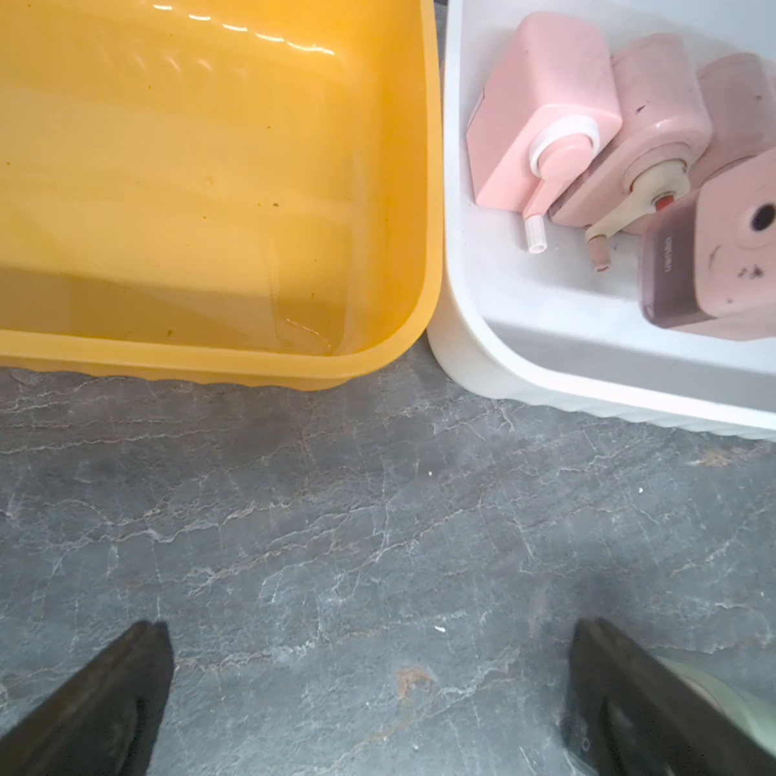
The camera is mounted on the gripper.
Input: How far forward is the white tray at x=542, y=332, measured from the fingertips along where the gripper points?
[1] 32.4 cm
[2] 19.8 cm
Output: 2
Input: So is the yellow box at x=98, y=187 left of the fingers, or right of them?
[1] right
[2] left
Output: 2
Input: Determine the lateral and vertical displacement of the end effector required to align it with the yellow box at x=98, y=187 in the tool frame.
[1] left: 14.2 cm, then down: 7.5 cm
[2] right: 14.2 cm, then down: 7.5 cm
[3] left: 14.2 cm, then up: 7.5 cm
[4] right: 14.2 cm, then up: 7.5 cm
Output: 3
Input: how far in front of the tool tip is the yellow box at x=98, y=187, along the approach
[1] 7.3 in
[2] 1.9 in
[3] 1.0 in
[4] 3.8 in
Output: 1
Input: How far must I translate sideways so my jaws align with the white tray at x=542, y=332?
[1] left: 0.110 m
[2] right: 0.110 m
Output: 2
